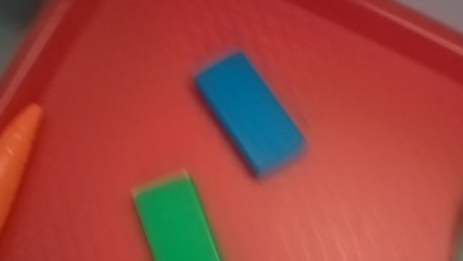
I need the length of the blue block near x=267, y=138. Answer in centimeters. Roughly is fine. Return JSON.
Answer:
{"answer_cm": 6}
Between the blue block near x=267, y=138 and the green block near x=177, y=228, how far is it? Answer in centimeters. Roughly is fine. Return JSON.
Answer:
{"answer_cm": 6}
What's the blue block near x=267, y=138's width? Answer in centimeters. Roughly is fine. Return JSON.
Answer:
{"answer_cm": 3}
